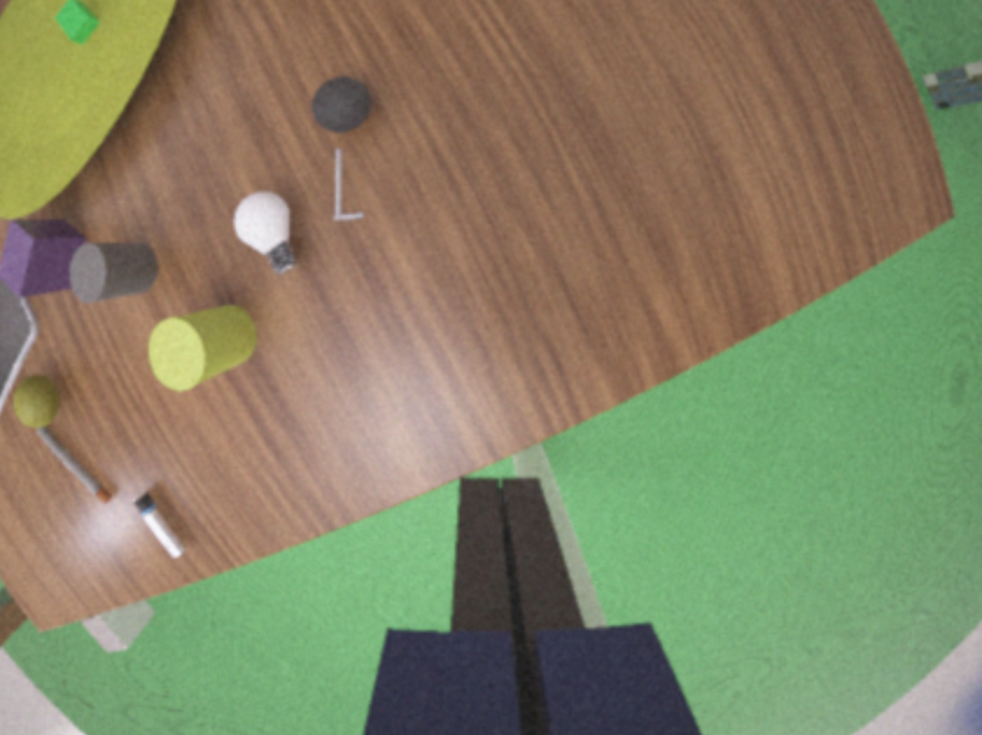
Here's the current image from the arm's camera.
offset from gripper axis to the ball near (341, 103)	left: 7 centimetres, then up: 16 centimetres
gripper line to the block near (38, 255), vertical (wrist cam)	up: 11 centimetres
alignment offset from the tool axis to the ball near (36, 400)	left: 31 centimetres, then up: 2 centimetres
